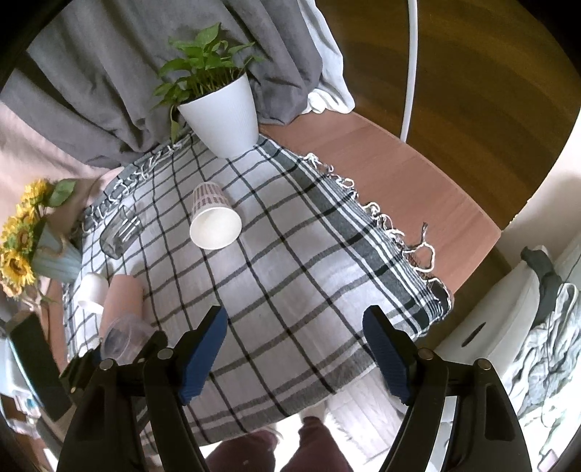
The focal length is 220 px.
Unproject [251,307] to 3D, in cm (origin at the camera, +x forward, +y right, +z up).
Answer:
(27.1, -5.2, -7.3)

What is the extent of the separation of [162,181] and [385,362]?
54.1 cm

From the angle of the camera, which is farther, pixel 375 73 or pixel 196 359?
pixel 375 73

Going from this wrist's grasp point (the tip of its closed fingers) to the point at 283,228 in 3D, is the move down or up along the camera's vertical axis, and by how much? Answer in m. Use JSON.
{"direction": "up", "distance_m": 0.066}

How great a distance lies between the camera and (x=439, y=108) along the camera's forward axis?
0.24m

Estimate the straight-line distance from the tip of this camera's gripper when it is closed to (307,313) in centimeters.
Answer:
13.2

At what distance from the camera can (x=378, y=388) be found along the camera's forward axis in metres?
0.80

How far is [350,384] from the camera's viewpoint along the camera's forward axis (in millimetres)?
210

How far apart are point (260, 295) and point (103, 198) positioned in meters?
0.55

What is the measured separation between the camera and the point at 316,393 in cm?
21.0

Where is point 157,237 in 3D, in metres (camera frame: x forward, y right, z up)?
(0.362, -0.253, 0.022)

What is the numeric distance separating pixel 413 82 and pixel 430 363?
386 mm

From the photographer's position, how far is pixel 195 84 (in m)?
0.29

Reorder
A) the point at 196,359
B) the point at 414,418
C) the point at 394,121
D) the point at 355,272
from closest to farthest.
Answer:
the point at 414,418 → the point at 196,359 → the point at 355,272 → the point at 394,121

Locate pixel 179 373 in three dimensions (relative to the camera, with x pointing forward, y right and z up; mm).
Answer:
(63, -40, -44)

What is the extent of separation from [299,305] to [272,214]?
142 mm

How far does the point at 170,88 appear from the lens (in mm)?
252

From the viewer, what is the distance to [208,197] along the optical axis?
0.950ft

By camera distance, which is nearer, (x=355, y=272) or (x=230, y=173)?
(x=355, y=272)

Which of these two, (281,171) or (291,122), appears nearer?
(281,171)

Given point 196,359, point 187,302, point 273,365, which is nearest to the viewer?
point 196,359

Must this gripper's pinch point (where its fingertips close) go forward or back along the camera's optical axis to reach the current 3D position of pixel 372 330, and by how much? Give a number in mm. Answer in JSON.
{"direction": "back", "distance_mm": 32}

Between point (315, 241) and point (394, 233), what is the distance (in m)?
0.10

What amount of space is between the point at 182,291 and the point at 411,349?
0.31 meters

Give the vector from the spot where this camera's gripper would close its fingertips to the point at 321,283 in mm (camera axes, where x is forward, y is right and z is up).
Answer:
(138, 33, -4)

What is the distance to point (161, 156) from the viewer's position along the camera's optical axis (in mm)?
467

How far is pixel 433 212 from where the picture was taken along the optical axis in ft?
0.94
